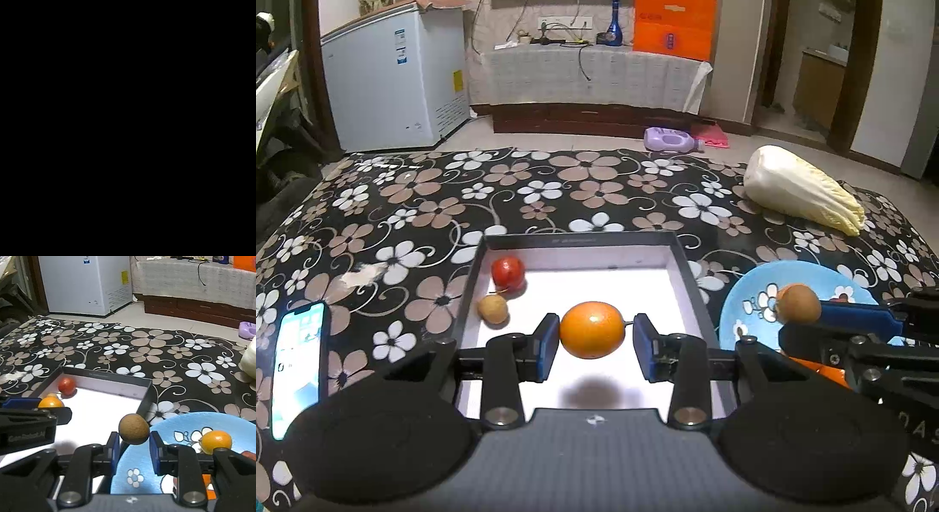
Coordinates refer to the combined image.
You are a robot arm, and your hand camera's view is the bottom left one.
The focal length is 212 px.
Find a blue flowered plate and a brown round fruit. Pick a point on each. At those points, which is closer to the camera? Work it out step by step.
Blue flowered plate: pixel (189, 422), depth ≈ 26.4 cm
Brown round fruit: pixel (134, 428), depth ≈ 14.6 cm
Depths: 14.6 < 26.4
Answer: brown round fruit
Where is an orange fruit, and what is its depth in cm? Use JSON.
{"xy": [216, 442], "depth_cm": 22.7}
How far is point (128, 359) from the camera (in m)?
0.450
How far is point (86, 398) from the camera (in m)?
0.357
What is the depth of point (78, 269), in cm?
170.5
